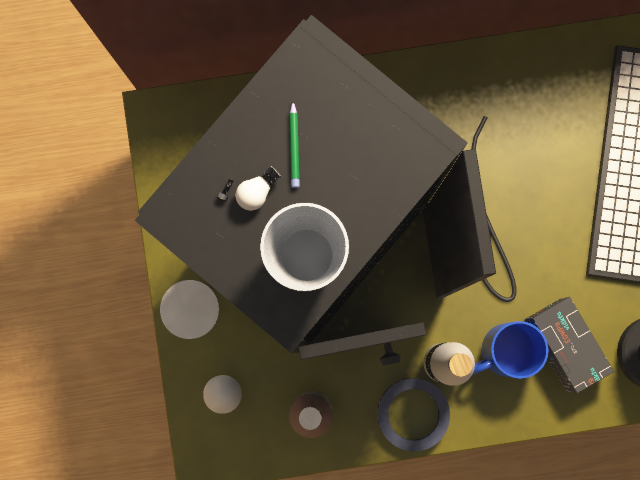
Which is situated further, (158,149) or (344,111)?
(158,149)

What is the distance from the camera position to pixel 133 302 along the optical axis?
7.805 ft

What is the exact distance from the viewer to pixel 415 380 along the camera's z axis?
5.461 ft

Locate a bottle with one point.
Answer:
(449,363)

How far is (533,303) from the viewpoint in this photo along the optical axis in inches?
66.84

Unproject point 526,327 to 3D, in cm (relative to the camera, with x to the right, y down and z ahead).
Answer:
(30.2, 12.8, 163.6)

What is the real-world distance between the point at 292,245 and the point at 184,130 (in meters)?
0.607

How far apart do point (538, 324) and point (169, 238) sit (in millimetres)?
657

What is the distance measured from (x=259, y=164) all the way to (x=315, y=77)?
111 mm

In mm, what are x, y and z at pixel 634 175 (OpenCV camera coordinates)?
(478, -98, 1701)

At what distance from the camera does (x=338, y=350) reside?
1.170 metres

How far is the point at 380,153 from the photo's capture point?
119.0cm

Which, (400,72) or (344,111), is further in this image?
(400,72)

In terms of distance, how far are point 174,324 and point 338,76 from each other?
63.0 centimetres

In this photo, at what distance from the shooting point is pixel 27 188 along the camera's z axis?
2405 millimetres

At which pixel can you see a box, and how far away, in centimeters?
[571,346], 161.6 centimeters

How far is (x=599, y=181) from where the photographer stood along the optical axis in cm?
170.2

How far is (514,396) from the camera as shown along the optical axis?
1.685 meters

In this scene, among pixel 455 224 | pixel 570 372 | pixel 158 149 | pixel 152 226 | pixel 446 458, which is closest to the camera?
pixel 152 226
